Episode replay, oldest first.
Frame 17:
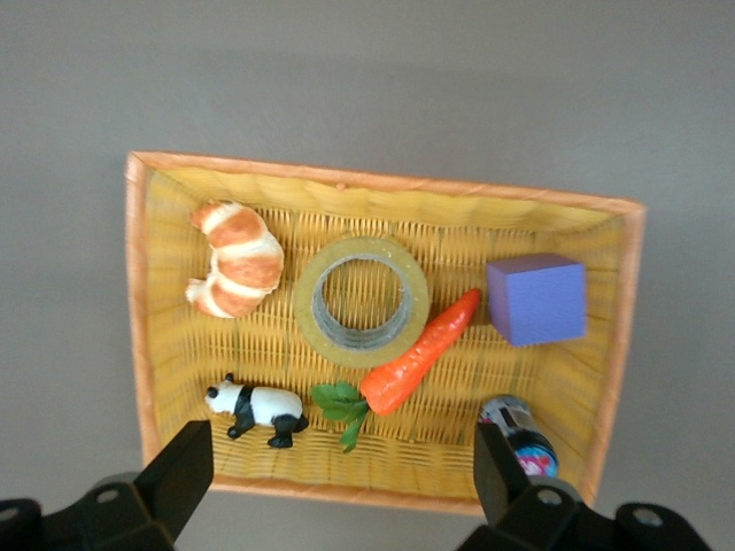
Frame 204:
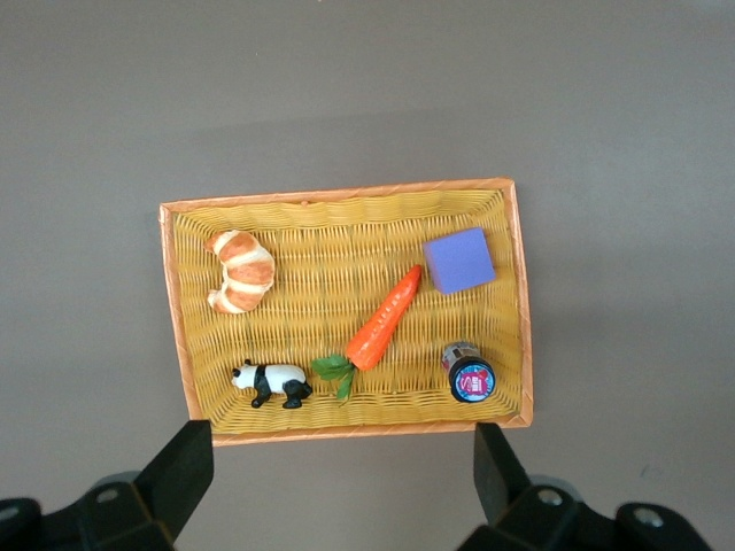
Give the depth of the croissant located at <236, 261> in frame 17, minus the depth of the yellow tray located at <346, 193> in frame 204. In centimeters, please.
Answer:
-13.0
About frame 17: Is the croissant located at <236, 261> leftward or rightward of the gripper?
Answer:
left
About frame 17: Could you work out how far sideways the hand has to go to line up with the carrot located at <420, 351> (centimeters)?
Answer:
5.4 right
